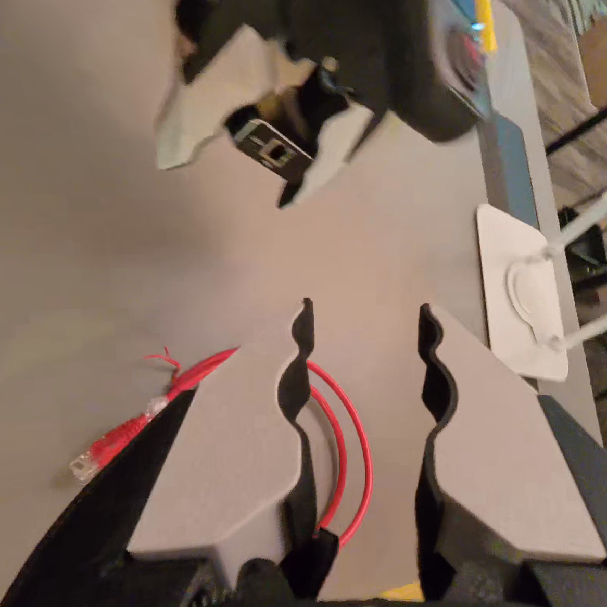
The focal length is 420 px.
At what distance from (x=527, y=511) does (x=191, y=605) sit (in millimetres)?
52

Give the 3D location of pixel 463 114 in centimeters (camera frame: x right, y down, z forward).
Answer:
(6.4, -7.1, 16.1)

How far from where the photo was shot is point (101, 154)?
0.327m

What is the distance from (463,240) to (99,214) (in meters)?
0.381

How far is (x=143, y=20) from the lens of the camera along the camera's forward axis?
0.380 metres

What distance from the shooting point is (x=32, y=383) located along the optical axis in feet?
0.856

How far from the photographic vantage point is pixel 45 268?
28.5 centimetres

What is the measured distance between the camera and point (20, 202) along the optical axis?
0.293 metres

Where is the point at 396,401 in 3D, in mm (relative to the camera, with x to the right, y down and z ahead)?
(91, 93, 373)

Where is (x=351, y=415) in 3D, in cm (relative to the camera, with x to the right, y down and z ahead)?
(4.3, 9.2, 32.5)

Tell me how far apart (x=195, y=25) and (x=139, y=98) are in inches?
6.11

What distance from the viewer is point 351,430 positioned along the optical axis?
1.122 ft

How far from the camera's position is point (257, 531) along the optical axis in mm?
64

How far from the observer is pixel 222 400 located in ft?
0.304

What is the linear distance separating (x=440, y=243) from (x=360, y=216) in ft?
0.373

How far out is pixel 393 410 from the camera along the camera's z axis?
36.9cm
